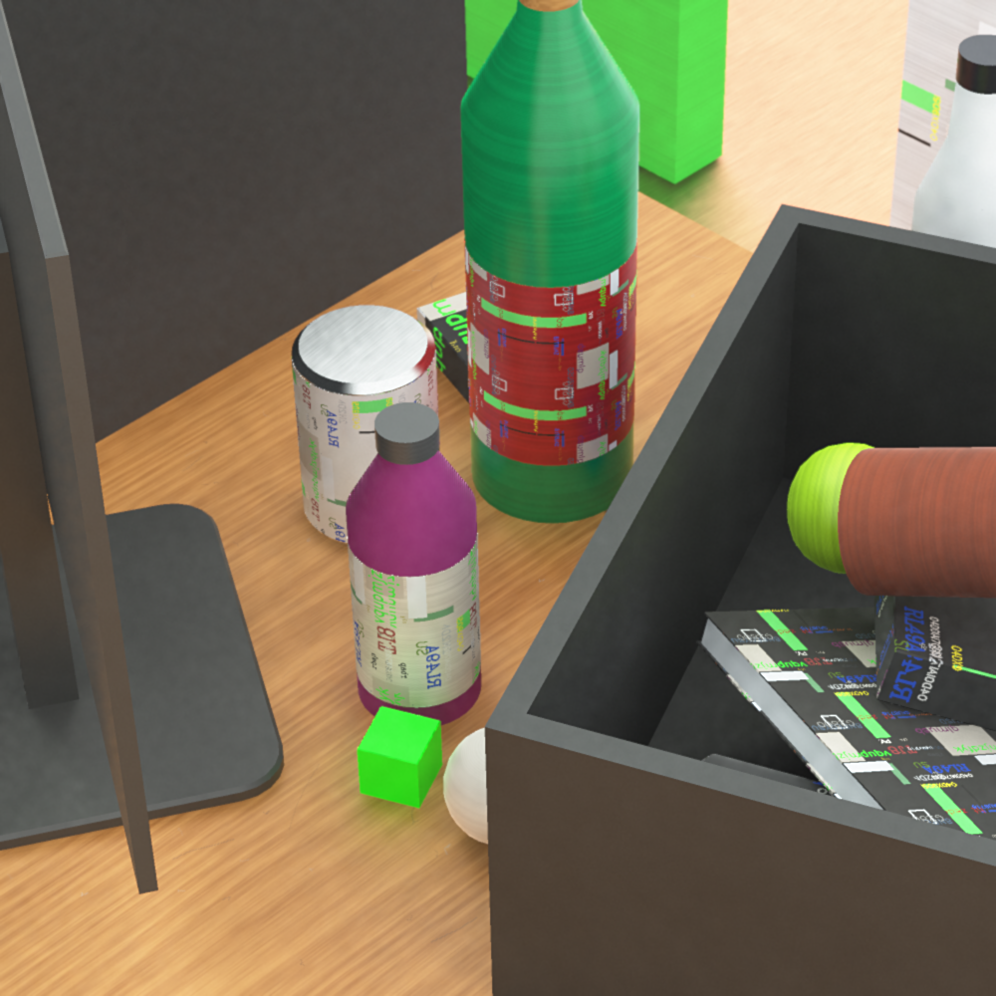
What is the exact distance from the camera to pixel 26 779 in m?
1.36

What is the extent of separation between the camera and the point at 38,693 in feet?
4.57

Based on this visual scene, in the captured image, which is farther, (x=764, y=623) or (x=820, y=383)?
(x=820, y=383)

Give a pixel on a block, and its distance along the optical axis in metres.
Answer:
[399,757], 1.338 metres

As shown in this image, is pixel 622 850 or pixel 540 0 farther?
pixel 540 0

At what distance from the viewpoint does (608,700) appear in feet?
4.21

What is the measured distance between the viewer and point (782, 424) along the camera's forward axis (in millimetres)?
1499

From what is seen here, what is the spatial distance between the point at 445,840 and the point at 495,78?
0.36 m

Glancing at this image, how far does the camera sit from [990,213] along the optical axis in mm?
1464

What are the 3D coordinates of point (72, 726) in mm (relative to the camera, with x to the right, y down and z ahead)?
(-208, 112, 1387)

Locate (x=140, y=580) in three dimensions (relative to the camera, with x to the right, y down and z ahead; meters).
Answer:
(-0.185, 0.042, 1.467)

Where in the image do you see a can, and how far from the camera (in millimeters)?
[349, 396], 1429 millimeters

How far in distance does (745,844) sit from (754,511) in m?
0.37

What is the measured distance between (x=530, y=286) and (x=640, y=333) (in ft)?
0.77

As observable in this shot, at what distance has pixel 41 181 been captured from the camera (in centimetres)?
98.9

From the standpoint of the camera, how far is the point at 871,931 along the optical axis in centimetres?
114.3

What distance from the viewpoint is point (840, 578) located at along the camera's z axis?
1.47m

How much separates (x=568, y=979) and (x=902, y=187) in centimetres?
98.6

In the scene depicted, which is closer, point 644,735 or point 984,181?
point 644,735
